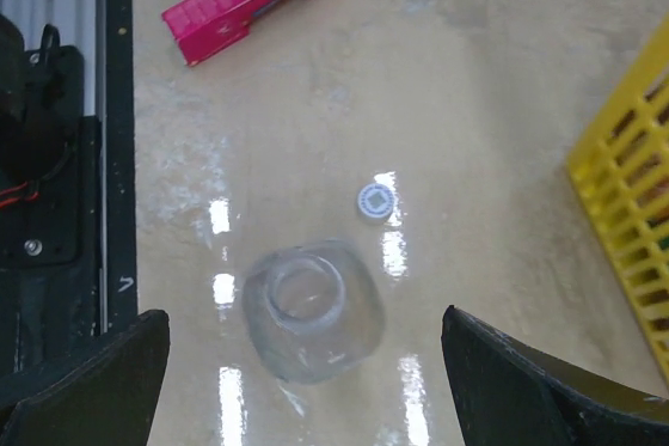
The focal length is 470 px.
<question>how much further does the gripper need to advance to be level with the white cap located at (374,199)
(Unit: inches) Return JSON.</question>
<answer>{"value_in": 8}</answer>
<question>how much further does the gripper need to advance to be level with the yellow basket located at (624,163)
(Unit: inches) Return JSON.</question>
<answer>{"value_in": 6}</answer>
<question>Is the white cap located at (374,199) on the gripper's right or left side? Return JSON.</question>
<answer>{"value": "right"}</answer>
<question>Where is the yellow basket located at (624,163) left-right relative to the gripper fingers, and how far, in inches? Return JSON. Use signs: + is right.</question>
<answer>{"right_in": 8}</answer>
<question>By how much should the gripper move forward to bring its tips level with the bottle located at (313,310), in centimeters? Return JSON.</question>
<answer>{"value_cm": 2}</answer>
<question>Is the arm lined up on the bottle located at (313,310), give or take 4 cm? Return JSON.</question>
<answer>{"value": true}</answer>
